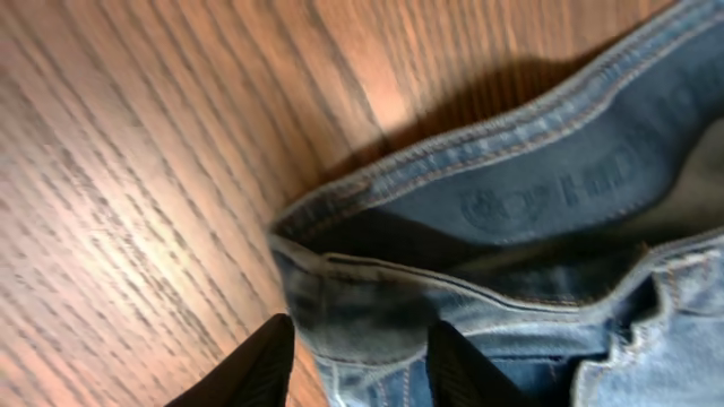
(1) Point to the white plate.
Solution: not in the image
(2) jeans visible? Return a boolean.
Solution: true
